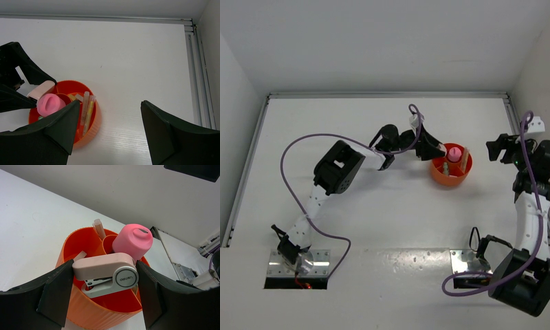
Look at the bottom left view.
Measured from the camera, the farther of the cup @ (x=89, y=313) and the small pale-pink stapler @ (x=103, y=268) is the cup.
Of the pale stick @ (x=99, y=228) and the pink-capped tube @ (x=132, y=241), the lower depth value goes to the pink-capped tube.
The z-distance from the camera to point (x=8, y=237) is 24.5 centimeters.
The distance from point (x=2, y=222) to the small pale-pink stapler @ (x=103, y=268) is 25.7 centimeters.
Judging by eye, point (x=201, y=282) is 38.4 centimeters from the camera.
In this image, the depth of point (x=193, y=276) is roughly 46.5 centimeters.
Of point (x=89, y=198) and point (x=2, y=222), the more distant from the viewpoint is point (x=89, y=198).
